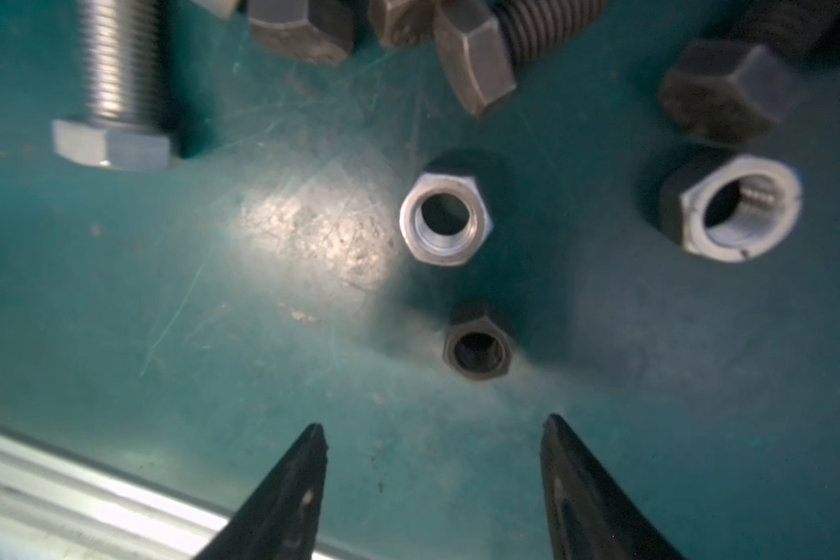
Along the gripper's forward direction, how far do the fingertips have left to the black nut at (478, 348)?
2.0 centimeters

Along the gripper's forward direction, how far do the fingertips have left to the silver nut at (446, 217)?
3.1 centimeters

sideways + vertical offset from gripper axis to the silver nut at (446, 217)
0.7 centimeters right, 5.5 centimeters up

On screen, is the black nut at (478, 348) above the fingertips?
Yes

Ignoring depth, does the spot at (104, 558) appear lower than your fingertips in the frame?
Yes

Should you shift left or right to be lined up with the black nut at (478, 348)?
Right

